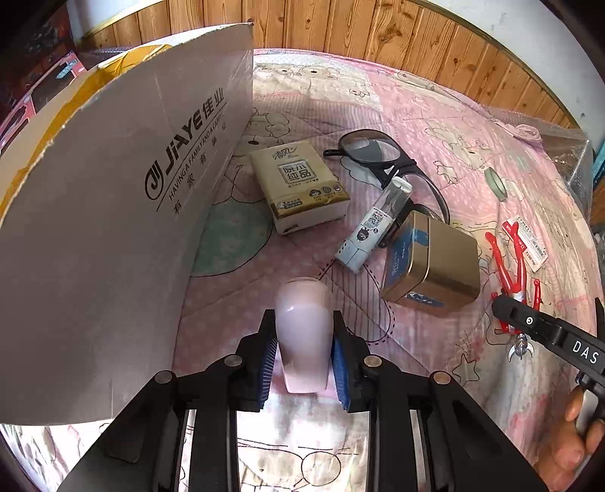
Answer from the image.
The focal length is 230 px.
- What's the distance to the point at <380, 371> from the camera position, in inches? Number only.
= 2.9
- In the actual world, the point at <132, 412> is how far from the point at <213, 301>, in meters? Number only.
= 0.096
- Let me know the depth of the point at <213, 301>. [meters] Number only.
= 0.139
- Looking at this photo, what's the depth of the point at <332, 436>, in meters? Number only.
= 0.105
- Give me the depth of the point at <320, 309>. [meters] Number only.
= 0.091
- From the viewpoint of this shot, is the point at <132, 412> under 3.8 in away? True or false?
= true
